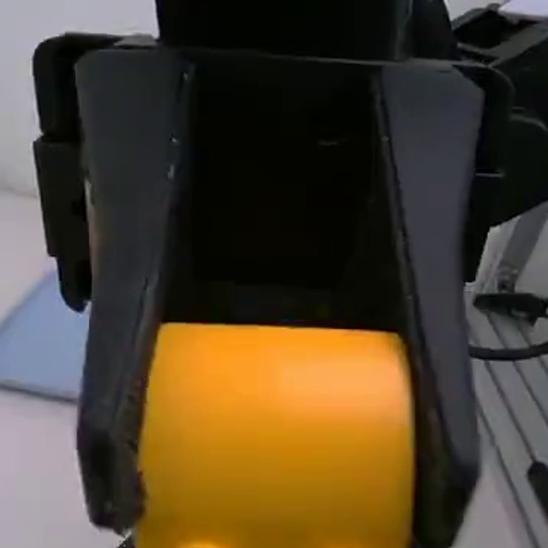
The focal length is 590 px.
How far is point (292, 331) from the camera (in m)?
0.07
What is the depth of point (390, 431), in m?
0.07
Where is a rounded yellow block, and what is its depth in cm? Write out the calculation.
Location: (277, 435)
Edges: (143, 506), (410, 515)
Apparent size = sqrt((410 - 143)**2 + (515 - 506)**2) = 267 px
Actual size ~ 3.0 cm
Distance = focal length * actual size / apparent size = 590 * 3.0 / 267 = 6.6 cm
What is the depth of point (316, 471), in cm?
6.6
